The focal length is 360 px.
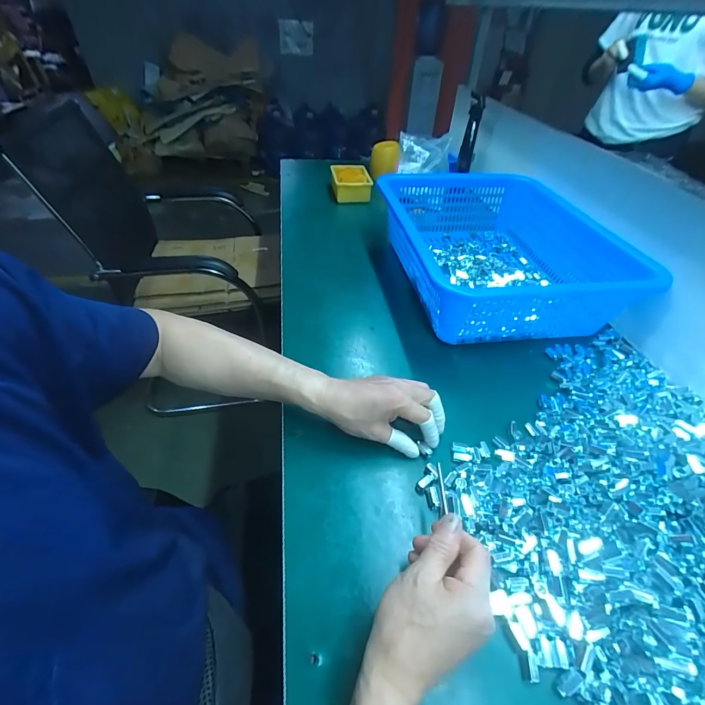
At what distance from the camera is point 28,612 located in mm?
177

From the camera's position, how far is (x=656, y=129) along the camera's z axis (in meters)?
1.241

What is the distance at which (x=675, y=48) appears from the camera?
1120mm

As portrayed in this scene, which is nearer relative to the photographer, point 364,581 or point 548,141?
point 364,581

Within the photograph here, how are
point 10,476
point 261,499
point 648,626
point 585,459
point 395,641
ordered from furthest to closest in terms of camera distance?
point 261,499 > point 585,459 > point 648,626 > point 395,641 > point 10,476

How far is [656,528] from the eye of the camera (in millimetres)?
337

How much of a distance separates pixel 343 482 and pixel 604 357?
46.9cm

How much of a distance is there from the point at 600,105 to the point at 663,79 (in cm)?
20.9

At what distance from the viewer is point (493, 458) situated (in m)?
0.425

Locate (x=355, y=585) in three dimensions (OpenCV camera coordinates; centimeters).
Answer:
(0.3, 21.5, 33.0)

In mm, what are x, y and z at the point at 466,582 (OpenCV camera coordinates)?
(87, 176, 273)

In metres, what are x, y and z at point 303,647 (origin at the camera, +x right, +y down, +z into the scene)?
(-0.041, 0.244, 0.297)

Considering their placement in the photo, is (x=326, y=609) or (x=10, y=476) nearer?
(x=10, y=476)

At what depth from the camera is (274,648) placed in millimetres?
442

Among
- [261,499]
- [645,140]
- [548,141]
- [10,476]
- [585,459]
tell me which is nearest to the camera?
[10,476]

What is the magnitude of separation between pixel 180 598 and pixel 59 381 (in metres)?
0.213

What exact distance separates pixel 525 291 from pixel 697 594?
340 millimetres

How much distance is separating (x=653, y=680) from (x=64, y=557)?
1.376 ft

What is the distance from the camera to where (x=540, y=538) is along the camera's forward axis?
350 mm

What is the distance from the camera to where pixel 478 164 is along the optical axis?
3.274 ft

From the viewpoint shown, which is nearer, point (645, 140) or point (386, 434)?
point (386, 434)

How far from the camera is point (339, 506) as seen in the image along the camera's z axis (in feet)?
1.247

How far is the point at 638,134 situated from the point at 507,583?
1.633 metres
